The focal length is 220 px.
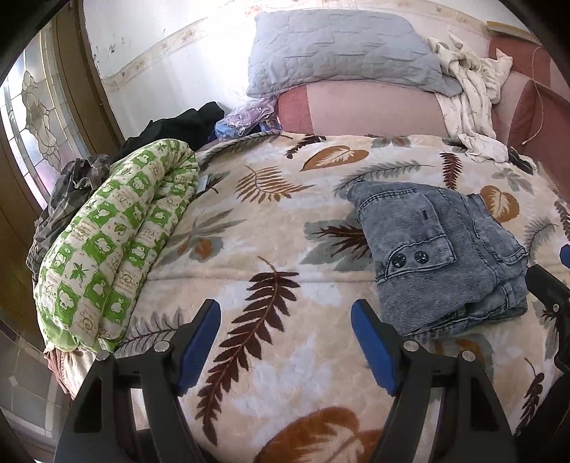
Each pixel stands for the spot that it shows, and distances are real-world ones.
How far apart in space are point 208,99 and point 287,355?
1009 mm

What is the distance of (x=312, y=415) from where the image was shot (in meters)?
0.151

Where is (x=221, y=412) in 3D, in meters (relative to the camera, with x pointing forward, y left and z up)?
(0.162, 0.061, -0.164)

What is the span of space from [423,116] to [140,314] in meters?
0.811

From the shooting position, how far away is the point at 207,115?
69.8 centimetres

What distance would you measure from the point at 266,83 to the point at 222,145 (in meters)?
0.235

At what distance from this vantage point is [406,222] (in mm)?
202

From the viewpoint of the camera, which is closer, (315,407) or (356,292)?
(315,407)

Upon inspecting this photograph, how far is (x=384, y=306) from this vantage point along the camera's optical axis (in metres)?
0.181

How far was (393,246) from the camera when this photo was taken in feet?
0.623

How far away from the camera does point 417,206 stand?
207 mm

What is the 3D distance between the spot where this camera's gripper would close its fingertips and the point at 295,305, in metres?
0.113

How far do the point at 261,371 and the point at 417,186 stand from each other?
284 mm

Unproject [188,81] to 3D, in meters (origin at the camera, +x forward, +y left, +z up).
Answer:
(0.706, 0.430, 0.740)

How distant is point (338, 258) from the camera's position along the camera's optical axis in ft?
0.907

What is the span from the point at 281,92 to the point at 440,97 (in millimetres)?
499

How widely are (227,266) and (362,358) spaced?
8.12 inches

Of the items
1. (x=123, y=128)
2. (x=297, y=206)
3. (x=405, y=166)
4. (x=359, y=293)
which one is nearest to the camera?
(x=359, y=293)

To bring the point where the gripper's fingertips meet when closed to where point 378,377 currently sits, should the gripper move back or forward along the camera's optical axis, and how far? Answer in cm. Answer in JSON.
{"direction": "back", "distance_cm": 5.8}

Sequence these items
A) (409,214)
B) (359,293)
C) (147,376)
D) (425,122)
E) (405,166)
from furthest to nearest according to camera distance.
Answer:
1. (425,122)
2. (405,166)
3. (359,293)
4. (409,214)
5. (147,376)

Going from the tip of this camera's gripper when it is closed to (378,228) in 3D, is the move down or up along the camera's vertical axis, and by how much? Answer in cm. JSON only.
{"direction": "up", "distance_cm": 5.3}

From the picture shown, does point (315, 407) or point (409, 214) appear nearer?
point (315, 407)

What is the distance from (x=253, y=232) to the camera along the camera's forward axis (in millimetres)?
339

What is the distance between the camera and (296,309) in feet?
0.768

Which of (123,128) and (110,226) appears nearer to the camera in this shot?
(110,226)

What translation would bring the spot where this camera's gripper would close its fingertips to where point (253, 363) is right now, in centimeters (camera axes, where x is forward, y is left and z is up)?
(6.5, 3.1, -8.5)

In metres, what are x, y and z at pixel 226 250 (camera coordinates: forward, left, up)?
(0.319, 0.087, -0.008)
